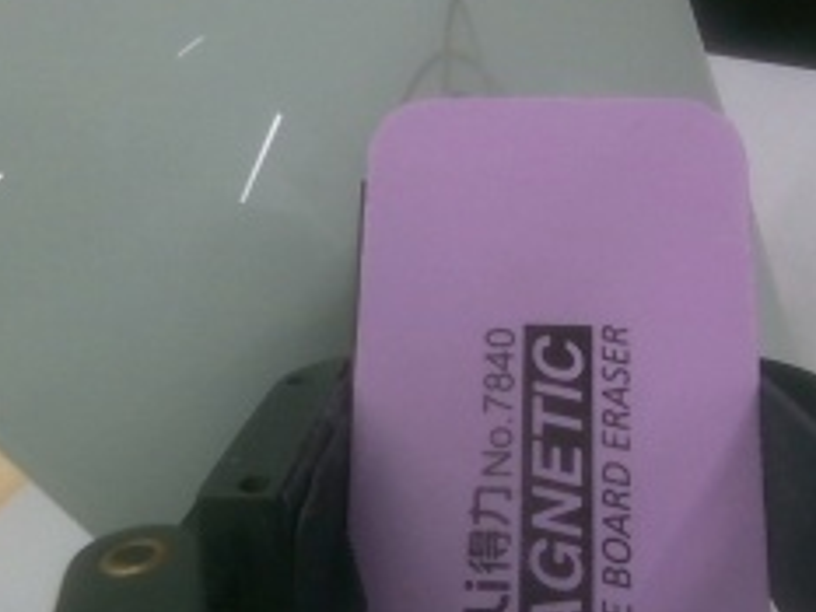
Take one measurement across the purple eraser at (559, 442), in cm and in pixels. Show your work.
Real span ≈ 4.3 cm
Opposite edges: (355, 442), (758, 442)
Apparent span = 758 − 355 = 403 px
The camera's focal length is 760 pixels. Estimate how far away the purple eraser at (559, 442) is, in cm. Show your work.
Distance = focal length × real span / apparent span = 760 × 4.3 / 403 = 8.1 cm
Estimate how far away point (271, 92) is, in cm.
15.0
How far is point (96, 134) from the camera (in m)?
0.13
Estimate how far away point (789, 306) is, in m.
0.38
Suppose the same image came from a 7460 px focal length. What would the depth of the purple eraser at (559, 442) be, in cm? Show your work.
Distance = focal length × real span / apparent span = 7460 × 4.3 / 403 = 79.6 cm
